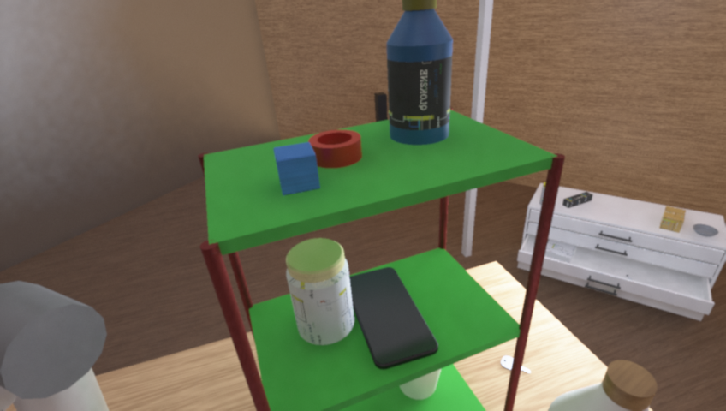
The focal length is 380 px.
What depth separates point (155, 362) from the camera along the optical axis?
698 mm

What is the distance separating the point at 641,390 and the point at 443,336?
19.5cm

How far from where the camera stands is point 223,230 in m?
0.261

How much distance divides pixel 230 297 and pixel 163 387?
0.519 meters

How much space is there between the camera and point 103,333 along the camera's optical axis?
29.2 cm

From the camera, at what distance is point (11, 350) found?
24.0 centimetres

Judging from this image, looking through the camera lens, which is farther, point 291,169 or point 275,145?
point 275,145

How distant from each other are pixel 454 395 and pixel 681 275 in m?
1.917

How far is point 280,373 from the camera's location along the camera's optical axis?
0.403m

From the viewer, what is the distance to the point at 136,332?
204.1cm

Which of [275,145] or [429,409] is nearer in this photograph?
[275,145]

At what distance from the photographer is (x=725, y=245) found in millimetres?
1682

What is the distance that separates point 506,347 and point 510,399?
19.7 cm

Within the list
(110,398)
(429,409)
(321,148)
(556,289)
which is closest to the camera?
(321,148)

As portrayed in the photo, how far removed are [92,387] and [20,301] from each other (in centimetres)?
9.1

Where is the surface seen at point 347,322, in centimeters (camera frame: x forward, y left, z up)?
(42.7, 1.8, -13.0)

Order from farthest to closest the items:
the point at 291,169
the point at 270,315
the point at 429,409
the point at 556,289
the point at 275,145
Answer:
the point at 556,289 → the point at 429,409 → the point at 270,315 → the point at 275,145 → the point at 291,169

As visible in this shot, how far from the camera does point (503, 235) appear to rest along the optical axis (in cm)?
256.4

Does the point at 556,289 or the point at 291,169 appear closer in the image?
the point at 291,169

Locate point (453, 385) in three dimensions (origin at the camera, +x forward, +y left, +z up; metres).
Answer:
(0.605, -0.142, -0.284)

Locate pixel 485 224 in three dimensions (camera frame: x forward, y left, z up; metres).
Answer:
(2.694, -0.862, -0.135)

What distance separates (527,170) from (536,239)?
0.083 m

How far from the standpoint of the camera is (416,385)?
56.4 cm
